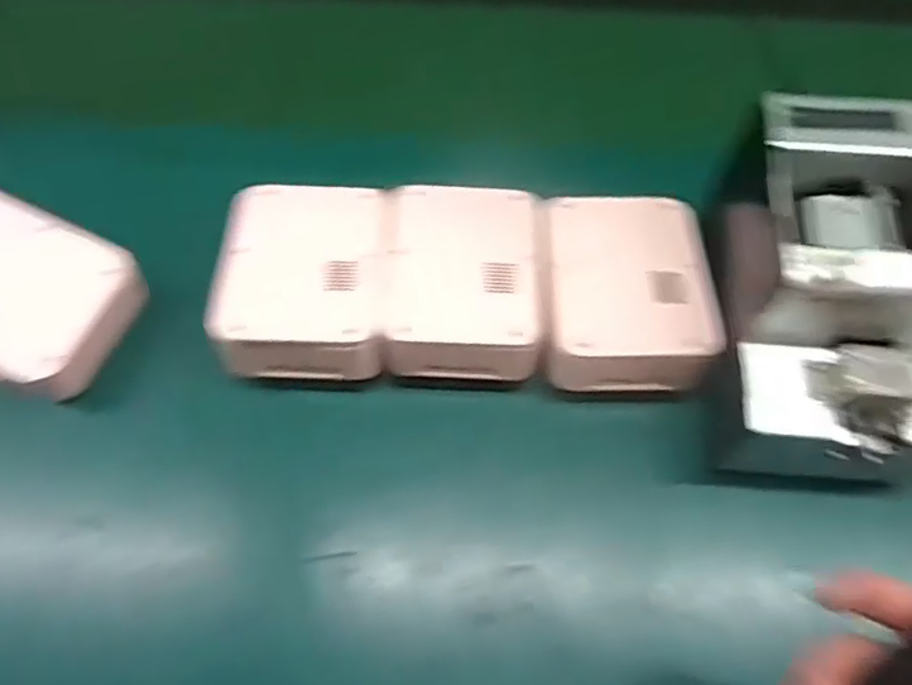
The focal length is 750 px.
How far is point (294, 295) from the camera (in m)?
0.471
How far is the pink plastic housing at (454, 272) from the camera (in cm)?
49.8
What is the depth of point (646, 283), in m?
0.470
